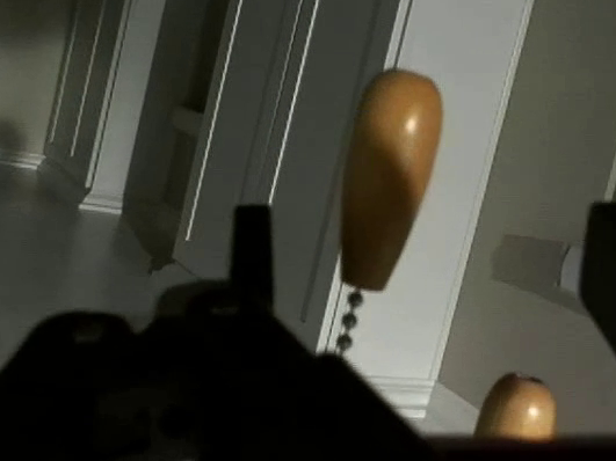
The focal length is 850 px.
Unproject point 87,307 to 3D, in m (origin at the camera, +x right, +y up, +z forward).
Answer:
(-0.538, -0.187, 2.074)

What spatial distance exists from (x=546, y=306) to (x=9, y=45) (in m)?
2.63

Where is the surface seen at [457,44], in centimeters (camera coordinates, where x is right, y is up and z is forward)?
(32.0, 40.0, 181.2)

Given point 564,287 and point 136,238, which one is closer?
point 564,287

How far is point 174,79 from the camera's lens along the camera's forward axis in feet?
10.75

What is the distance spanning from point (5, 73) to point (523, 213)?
2.50m

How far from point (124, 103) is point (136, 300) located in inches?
47.53

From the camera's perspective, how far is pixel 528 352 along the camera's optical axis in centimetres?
179.0

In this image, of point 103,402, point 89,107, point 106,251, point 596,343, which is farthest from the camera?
point 89,107

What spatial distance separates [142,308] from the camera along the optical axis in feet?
7.17

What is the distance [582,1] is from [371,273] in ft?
5.72

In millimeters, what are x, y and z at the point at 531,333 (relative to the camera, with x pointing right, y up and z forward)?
(461, -210, 1789)

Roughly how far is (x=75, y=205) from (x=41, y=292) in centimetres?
109.8

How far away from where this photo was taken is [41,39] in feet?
11.67

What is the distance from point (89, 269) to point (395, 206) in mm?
2330

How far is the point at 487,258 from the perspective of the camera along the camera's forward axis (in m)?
1.92

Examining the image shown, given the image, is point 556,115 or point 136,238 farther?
point 136,238

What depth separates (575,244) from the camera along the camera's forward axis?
1703 millimetres

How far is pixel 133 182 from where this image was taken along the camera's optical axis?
330.2 cm

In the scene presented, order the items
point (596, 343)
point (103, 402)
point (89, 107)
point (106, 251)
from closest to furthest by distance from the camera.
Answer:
point (103, 402) → point (596, 343) → point (106, 251) → point (89, 107)

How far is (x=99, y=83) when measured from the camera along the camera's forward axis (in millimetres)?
3281

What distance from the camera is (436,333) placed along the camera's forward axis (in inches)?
78.58

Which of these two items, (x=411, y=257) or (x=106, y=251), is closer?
(x=411, y=257)
